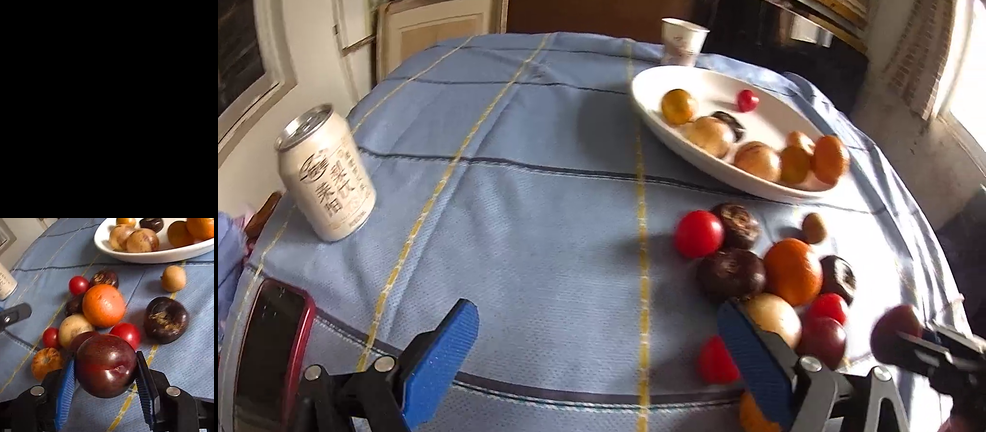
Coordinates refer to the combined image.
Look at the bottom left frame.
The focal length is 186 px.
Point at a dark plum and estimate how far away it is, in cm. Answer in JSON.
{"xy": [106, 366], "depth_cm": 9.9}
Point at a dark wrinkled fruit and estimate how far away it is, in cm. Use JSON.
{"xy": [165, 319], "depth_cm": 15.8}
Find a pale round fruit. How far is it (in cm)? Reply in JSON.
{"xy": [75, 327], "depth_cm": 18.9}
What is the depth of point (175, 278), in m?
0.181
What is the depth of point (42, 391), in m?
0.077
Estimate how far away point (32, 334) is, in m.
0.262
